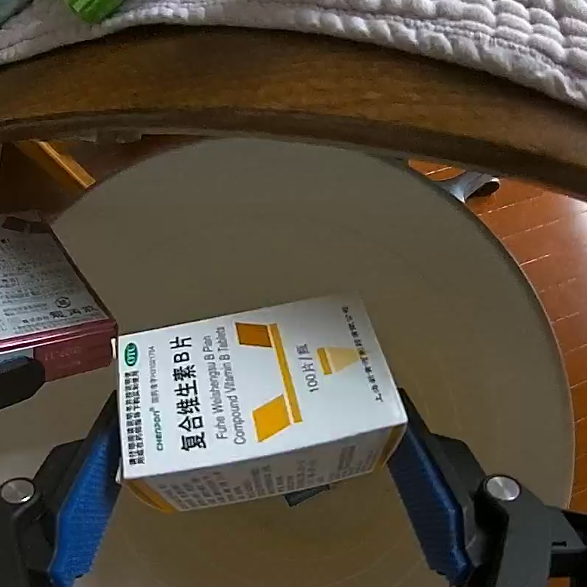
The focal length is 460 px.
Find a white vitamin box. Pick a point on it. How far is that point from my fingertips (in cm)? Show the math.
Where the fingertips would meet: at (265, 417), depth: about 12.9 cm
White vitamin box: at (268, 401), depth: about 9.5 cm
Ahead = object depth - fingertip depth = 9.5 - 12.9 = -3.4 cm
Right of the fingertips: about 0.0 cm
Down from the fingertips: about -1.3 cm
Straight-line distance = sqrt(ahead^2 + right^2 + down^2) = sqrt((-3.4)^2 + 0.0^2 + (-1.3)^2) = 3.6 cm
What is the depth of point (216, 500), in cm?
10.4
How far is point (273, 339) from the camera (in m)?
0.103
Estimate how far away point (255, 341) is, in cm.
10.3
